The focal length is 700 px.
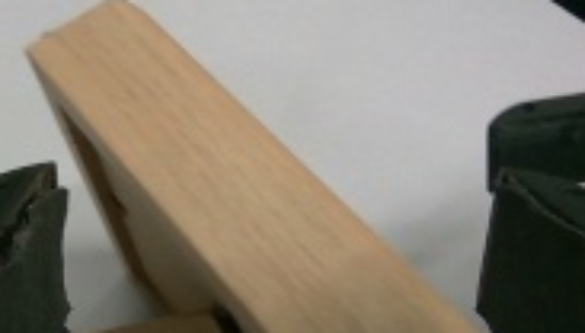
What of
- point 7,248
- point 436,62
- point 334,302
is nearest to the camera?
point 7,248

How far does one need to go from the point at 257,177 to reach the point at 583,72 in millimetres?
404

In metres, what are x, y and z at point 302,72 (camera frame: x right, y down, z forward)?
(0.004, -0.051, 0.384)

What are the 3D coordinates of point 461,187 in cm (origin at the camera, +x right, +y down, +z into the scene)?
(8.2, 1.1, 35.3)

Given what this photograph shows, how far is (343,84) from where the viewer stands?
38.8 cm

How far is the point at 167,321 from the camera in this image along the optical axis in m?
0.158

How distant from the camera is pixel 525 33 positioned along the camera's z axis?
500mm

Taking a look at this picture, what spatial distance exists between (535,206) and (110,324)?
17.6cm

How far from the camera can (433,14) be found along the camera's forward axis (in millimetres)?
482

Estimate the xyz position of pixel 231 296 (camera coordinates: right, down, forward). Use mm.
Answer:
(-11, 23, 123)

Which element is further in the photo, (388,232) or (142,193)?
(388,232)

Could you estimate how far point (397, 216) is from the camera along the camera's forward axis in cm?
32.2

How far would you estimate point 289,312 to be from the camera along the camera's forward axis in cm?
11.9

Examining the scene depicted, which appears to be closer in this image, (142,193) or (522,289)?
(522,289)

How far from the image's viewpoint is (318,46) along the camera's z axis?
16.10 inches

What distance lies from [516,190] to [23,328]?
67 mm

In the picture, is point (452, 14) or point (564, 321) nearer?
point (564, 321)

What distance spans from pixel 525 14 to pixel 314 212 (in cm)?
44.1

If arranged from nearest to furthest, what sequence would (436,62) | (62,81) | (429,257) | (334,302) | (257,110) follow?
(334,302)
(62,81)
(429,257)
(257,110)
(436,62)

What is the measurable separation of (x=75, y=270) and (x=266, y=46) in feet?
0.629

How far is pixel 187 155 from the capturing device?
13.6cm

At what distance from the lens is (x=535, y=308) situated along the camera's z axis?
0.307 feet

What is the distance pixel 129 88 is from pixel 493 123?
9.5cm
